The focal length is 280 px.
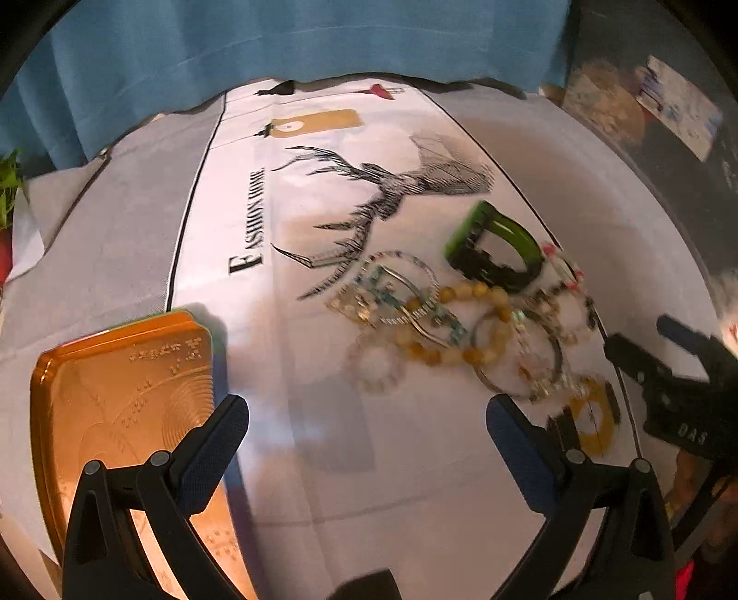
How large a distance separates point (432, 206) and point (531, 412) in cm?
17.1

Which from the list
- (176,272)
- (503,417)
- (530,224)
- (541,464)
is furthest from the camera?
(530,224)

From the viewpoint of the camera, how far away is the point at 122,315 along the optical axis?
0.562ft

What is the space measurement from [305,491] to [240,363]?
8.4 cm

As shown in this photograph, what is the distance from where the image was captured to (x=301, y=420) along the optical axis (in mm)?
143

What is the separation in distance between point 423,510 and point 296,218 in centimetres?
21.6

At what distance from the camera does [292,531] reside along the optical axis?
11.5cm

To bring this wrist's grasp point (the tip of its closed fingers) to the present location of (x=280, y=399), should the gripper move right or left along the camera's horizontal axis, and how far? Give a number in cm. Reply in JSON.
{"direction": "left", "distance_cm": 4.8}

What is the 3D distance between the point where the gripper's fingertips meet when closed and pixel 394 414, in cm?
2.9

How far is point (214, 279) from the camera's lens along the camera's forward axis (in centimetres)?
18.4

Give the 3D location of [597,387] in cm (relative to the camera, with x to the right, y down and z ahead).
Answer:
(16.4, 5.3, 14.8)

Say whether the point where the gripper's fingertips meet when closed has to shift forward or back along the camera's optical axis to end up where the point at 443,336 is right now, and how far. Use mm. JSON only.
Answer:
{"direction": "forward", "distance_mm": 35}

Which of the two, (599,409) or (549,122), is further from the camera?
(549,122)

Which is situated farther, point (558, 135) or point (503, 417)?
point (558, 135)

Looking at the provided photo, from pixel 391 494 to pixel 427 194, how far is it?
0.222 m

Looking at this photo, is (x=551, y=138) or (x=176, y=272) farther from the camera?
(x=551, y=138)

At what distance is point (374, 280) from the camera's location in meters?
0.183

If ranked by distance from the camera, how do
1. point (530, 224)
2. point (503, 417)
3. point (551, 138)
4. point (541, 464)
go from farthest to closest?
1. point (551, 138)
2. point (530, 224)
3. point (503, 417)
4. point (541, 464)

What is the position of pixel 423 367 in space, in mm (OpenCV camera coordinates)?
(32, 31, 158)

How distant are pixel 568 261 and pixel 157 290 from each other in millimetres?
340

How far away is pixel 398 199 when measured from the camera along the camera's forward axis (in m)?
0.219

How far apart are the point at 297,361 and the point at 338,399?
0.032m

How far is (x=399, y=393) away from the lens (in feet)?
0.495

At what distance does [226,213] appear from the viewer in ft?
0.706

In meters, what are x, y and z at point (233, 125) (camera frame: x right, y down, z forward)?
(-0.186, -0.260, 0.299)

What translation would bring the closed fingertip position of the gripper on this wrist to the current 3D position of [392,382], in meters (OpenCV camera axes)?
(0.014, 0.004, 0.023)

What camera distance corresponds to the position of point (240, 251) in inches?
7.69
